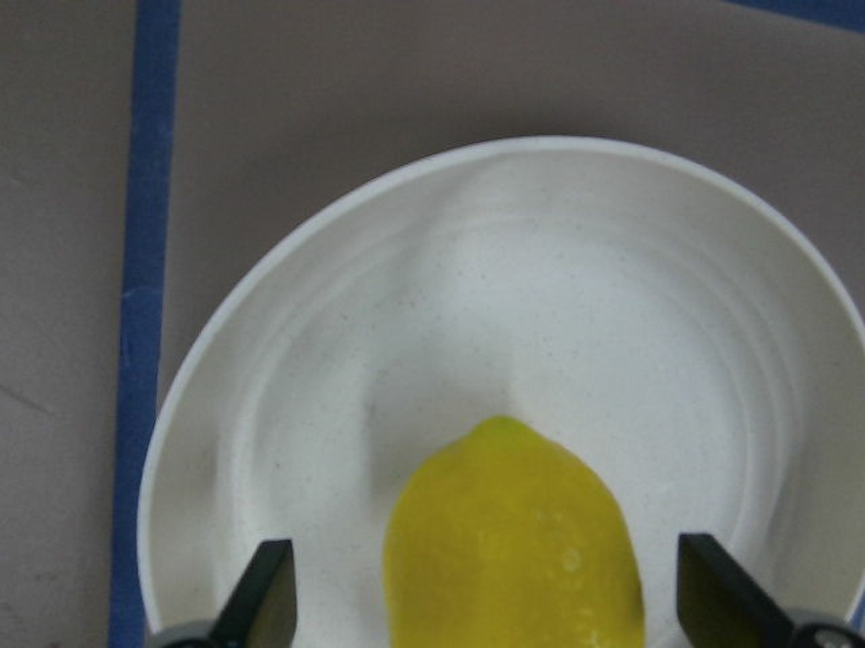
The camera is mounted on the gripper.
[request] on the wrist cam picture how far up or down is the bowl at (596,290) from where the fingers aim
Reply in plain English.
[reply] Seen from the wrist camera, the bowl sits off the gripper axis vertically, at 2.6 inches up.
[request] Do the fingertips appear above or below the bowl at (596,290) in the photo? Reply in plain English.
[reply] In the photo, the fingertips are below the bowl at (596,290).
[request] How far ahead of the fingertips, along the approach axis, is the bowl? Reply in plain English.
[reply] The remaining forward travel before the fingers are even with the bowl is 0.8 inches.
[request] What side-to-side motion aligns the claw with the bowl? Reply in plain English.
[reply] Compared with the fingertips, the bowl sits off to the side by 1.3 inches to the right.
